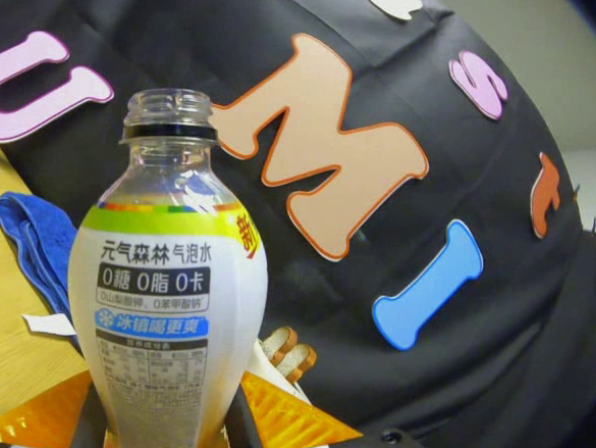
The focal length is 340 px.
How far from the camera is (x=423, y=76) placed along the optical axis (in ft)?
2.194

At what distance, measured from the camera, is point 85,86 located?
0.492 meters

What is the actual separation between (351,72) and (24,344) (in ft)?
2.423

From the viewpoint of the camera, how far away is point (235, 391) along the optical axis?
10.4 cm

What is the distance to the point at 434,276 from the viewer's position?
64.2 cm

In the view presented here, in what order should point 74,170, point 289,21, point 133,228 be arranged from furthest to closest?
point 289,21
point 74,170
point 133,228

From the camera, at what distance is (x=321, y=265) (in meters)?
0.586

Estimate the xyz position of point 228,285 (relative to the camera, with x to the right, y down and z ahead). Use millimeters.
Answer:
(-17, 17, 79)

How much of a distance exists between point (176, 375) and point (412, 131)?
682mm

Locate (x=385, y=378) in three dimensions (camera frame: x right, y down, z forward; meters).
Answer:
(0.209, 0.340, 0.595)

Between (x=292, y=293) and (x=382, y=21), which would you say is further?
(x=382, y=21)

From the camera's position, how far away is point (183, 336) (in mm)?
71

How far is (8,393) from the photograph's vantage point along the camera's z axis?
155 millimetres

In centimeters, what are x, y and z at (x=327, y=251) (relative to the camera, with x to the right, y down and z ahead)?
(5.4, 5.4, 58.5)

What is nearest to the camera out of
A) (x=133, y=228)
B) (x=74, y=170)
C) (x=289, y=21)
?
(x=133, y=228)

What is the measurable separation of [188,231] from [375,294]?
58.1cm

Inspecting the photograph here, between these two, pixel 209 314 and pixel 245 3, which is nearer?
pixel 209 314

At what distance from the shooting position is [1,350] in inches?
7.18

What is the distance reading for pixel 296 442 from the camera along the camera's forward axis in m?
0.081

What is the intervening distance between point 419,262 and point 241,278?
61.6cm

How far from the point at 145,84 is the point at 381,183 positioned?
1.621 feet

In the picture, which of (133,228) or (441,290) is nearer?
(133,228)

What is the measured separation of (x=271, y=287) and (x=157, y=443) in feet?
1.599
